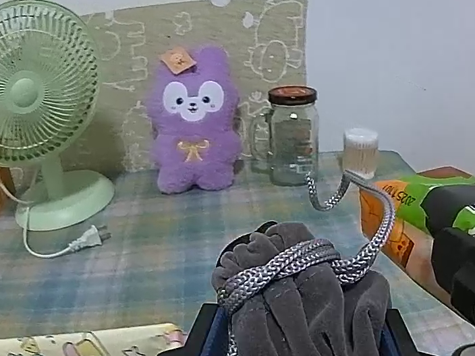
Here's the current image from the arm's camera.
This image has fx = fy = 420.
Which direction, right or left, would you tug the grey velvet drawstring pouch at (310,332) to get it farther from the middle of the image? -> Right
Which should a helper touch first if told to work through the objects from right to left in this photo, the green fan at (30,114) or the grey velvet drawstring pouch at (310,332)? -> The grey velvet drawstring pouch
